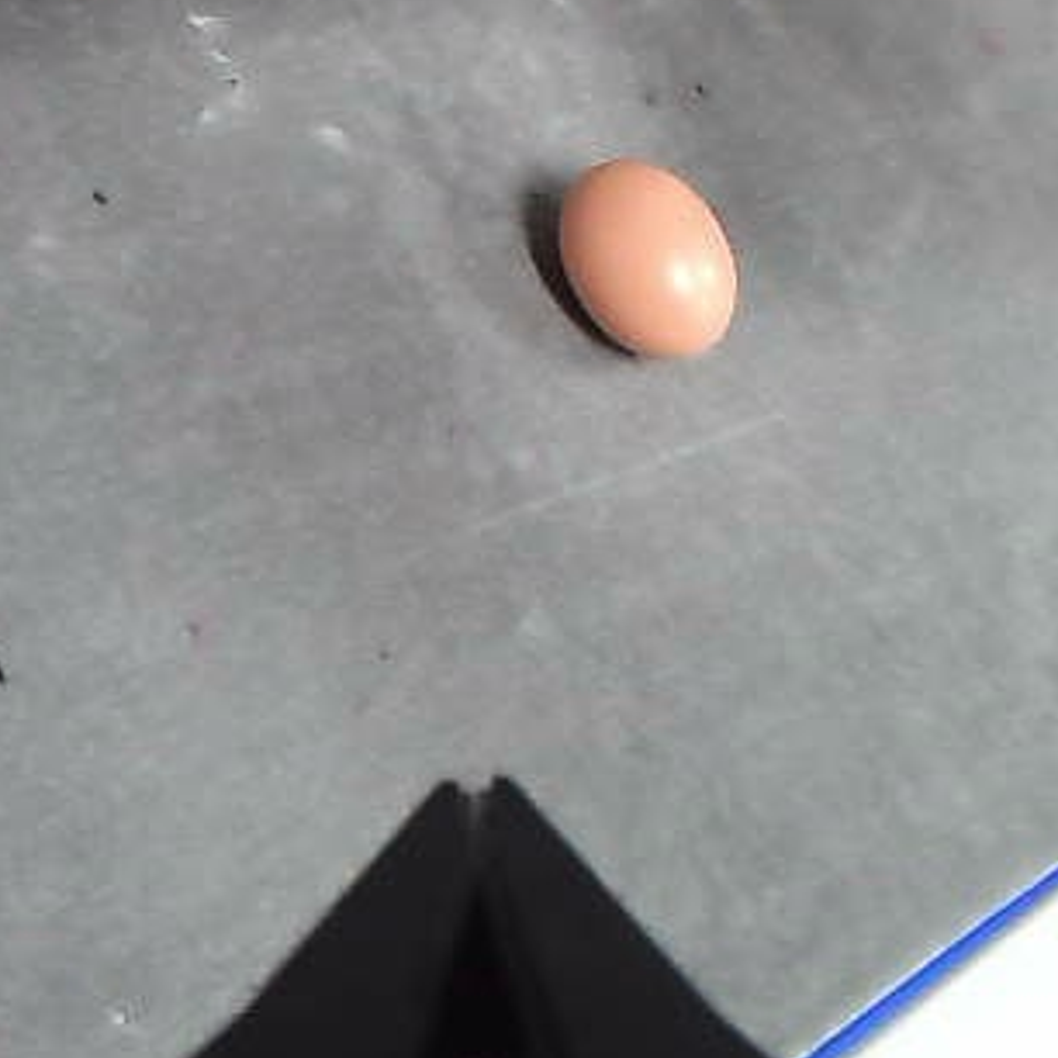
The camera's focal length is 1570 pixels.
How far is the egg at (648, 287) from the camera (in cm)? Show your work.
Physical size ≈ 5.5 cm
Edge pixels: (648, 164), (648, 357)
Size in pixels = 357 - 164 = 193 px
Depth = focal length × physical size / size in pixels = 1570 × 5.5 / 193 = 44.7 cm
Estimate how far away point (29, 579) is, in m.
0.331
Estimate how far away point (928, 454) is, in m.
0.486
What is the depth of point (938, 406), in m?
0.499
